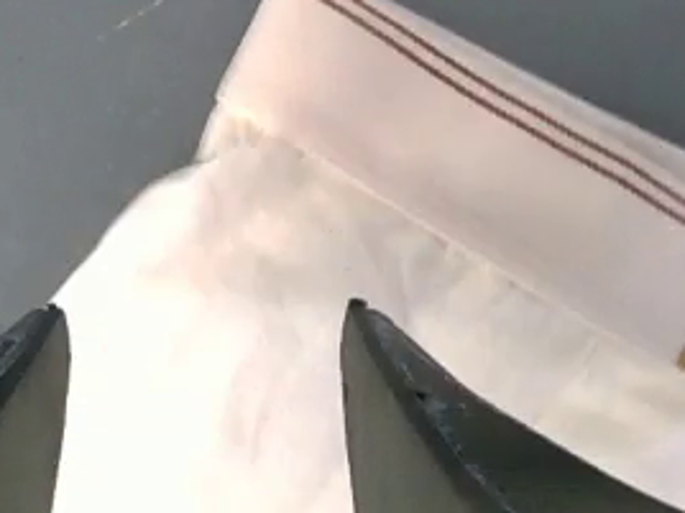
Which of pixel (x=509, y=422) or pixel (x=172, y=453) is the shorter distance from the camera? pixel (x=509, y=422)
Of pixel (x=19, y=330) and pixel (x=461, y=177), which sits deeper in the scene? pixel (x=461, y=177)
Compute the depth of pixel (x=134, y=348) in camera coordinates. 8.9 inches
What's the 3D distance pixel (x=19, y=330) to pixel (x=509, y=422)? 2.6 inches
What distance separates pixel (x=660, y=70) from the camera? 8.1 inches
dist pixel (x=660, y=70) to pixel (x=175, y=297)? 4.4 inches
